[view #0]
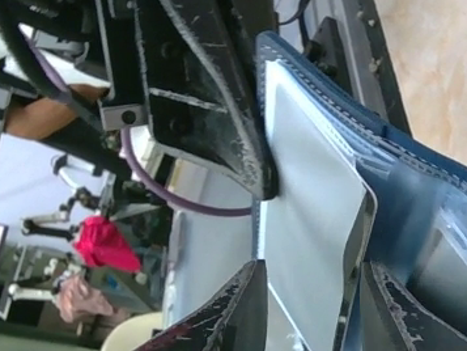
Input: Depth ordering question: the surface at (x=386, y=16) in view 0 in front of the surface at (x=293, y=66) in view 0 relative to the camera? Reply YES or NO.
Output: NO
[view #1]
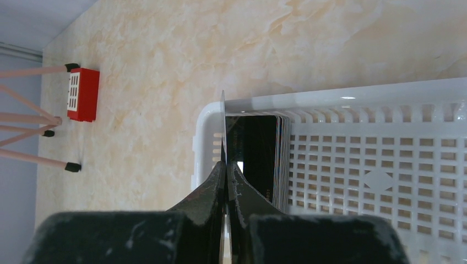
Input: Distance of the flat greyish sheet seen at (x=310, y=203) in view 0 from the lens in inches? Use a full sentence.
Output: The camera depth at the flat greyish sheet seen at (x=310, y=203) in view 0 is 6.4 in.
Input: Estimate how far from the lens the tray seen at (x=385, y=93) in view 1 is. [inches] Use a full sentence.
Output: The estimated depth of the tray seen at (x=385, y=93) in view 1 from the camera is 4.8 in.
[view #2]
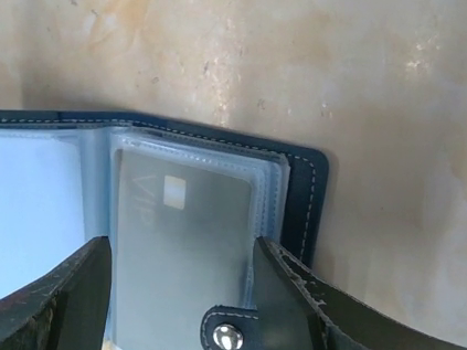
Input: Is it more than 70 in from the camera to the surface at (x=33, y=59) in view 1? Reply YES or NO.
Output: NO
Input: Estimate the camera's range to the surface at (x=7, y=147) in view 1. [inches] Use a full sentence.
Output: The surface at (x=7, y=147) in view 1 appears at a camera distance of 28.9 in.
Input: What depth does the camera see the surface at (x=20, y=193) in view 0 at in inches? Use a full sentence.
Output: The camera sees the surface at (x=20, y=193) in view 0 at a depth of 154.1 in.
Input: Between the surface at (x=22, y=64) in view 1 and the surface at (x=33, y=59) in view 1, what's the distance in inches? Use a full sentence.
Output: From the surface at (x=22, y=64) in view 1 to the surface at (x=33, y=59) in view 1 it is 1.3 in.
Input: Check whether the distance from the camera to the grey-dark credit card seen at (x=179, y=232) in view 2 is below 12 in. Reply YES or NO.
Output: YES
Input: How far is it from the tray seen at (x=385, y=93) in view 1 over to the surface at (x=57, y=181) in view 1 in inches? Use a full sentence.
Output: The direct distance between the tray seen at (x=385, y=93) in view 1 and the surface at (x=57, y=181) in view 1 works out to 28.9 in.
